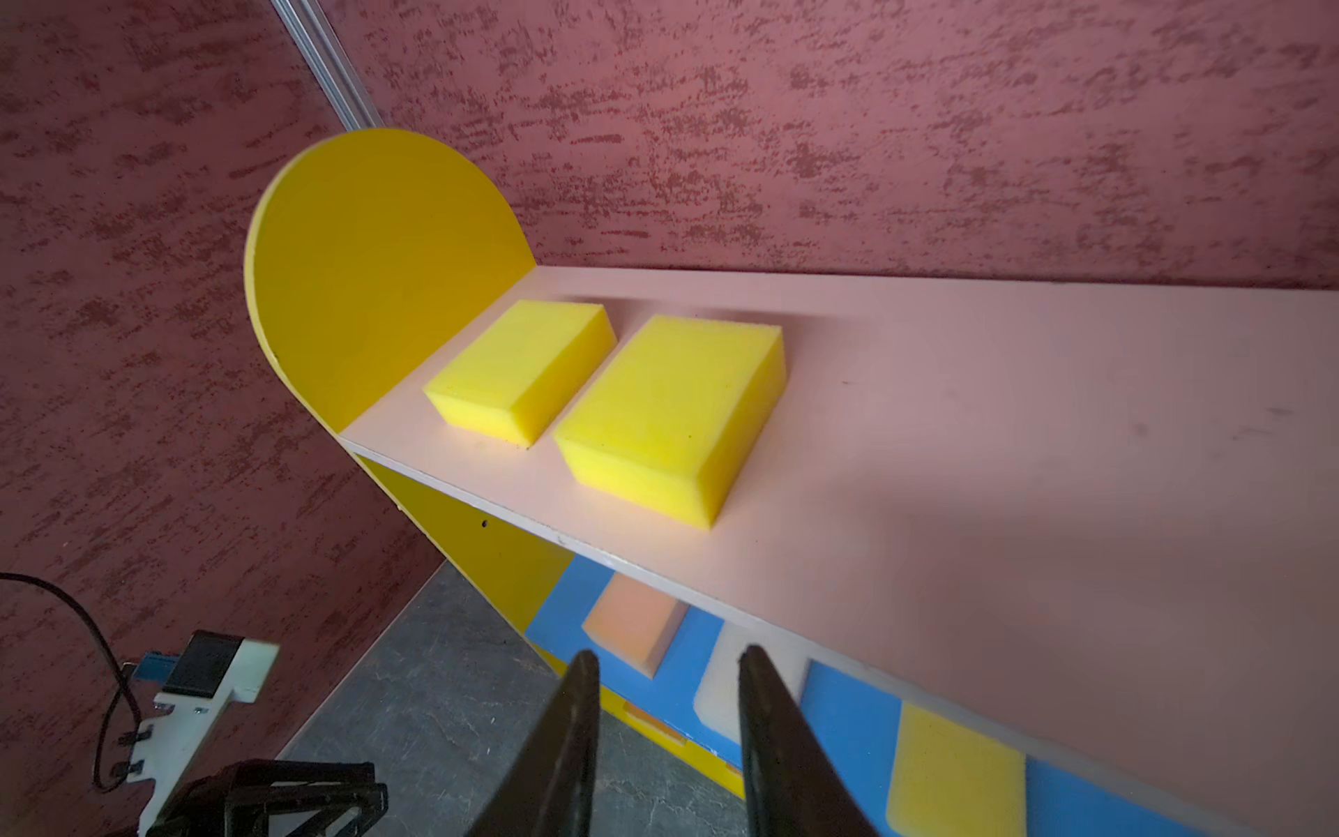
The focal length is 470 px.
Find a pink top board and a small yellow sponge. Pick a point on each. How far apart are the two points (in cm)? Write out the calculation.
Pink top board: pixel (1029, 507), depth ≈ 15.7 cm
Small yellow sponge: pixel (518, 373), depth ≈ 24.7 cm
Offset across the image ≈ 20.3 cm
Depth offset = 24.7 - 15.7 = 9.0 cm
Distance = √(offset across the image² + depth offset²) = √(20.3² + 9.0²) = 22.2 cm
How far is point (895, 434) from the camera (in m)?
0.192
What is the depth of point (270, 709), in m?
0.632
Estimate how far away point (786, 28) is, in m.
0.312
